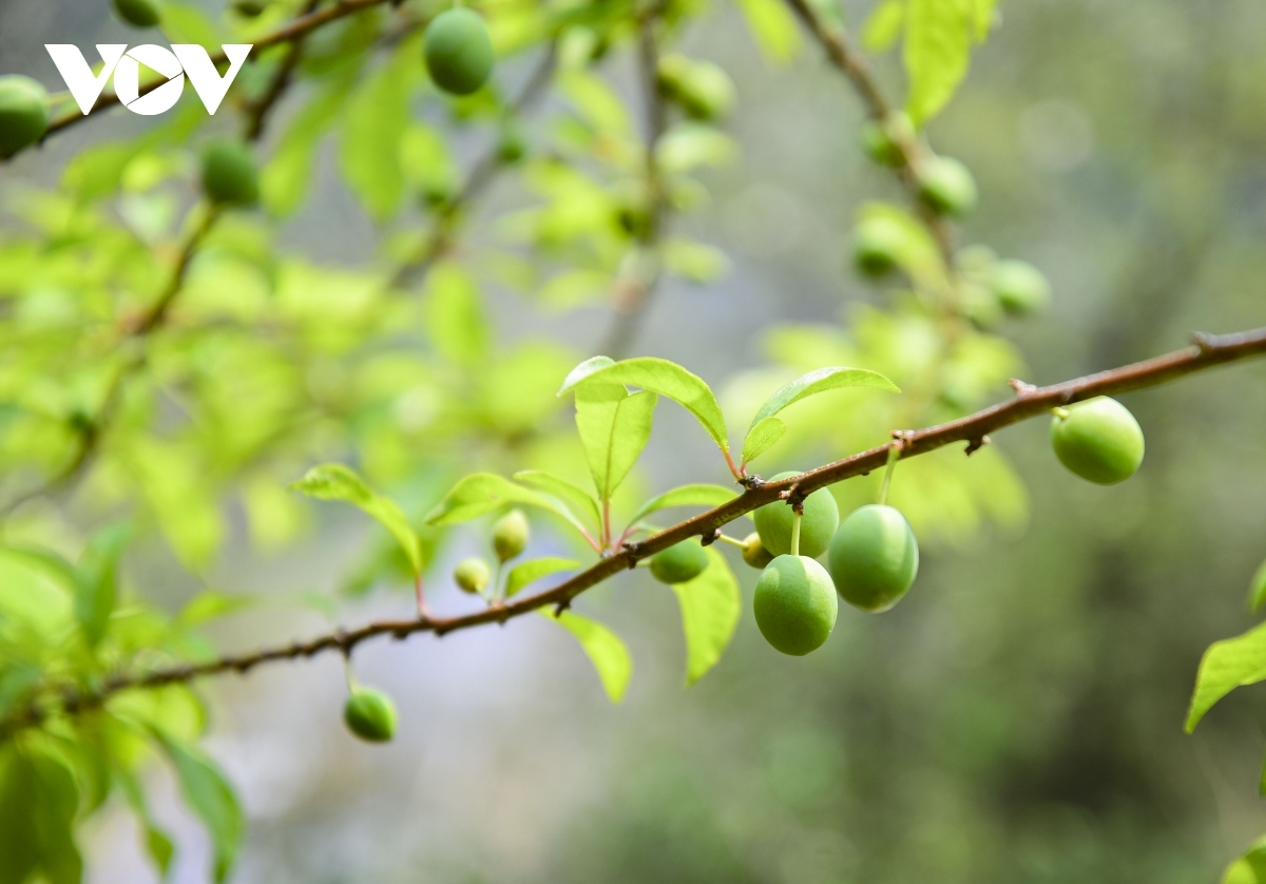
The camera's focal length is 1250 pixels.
Ranking the green leaf at (658,384) and the blurred leaf at (708,614) by depth, the farther comes out as the blurred leaf.
The longest side of the blurred leaf at (708,614) is approximately 3.2 centimeters.
The unripe green fruit at (874,557) appears at a camera distance of 23.1 centimeters.
The unripe green fruit at (874,557) measures 2.0 centimeters across.
The span of the blurred leaf at (708,614) from edge to edge is 1.3 centimeters.
